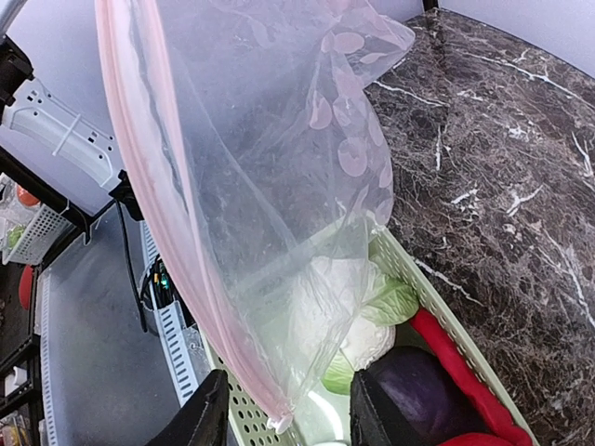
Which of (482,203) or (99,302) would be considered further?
(99,302)

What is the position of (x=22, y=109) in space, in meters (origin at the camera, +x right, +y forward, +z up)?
(-0.325, 0.277, 0.140)

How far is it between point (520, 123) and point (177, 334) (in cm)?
57.9

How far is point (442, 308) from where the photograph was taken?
8.90 inches

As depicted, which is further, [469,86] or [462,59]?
[462,59]

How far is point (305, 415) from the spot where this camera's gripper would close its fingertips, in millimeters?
249

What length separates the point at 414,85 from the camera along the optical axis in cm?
48.0

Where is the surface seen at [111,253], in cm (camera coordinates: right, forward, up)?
(-35.4, 56.6, -5.9)

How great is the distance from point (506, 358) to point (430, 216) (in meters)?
0.187

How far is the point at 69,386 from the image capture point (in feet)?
1.438

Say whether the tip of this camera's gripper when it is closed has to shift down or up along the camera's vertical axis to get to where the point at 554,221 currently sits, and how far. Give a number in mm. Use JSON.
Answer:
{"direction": "up", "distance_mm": 54}

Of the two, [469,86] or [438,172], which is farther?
[469,86]

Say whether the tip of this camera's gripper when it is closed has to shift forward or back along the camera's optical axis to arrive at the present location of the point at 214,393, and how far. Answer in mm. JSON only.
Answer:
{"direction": "back", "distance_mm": 17}

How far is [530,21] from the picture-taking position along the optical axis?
416mm

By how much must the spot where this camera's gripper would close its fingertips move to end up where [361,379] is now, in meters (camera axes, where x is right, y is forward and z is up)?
(0.021, -0.010, 0.006)

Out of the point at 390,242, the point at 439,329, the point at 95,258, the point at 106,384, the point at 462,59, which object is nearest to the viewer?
the point at 439,329

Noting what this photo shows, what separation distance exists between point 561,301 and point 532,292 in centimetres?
3.8

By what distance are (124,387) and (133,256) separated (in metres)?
0.235

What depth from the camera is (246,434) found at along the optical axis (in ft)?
0.774

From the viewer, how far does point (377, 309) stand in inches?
9.76

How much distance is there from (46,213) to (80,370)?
40.1 cm

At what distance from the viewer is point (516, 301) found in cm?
26.8

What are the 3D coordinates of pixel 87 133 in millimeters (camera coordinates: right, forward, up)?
(-266, 352, 119)

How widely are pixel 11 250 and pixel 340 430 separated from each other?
865mm

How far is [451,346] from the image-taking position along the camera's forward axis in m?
0.218

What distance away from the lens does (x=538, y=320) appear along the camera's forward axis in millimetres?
247

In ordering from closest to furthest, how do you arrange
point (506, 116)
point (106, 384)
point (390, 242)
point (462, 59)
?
point (390, 242), point (506, 116), point (106, 384), point (462, 59)
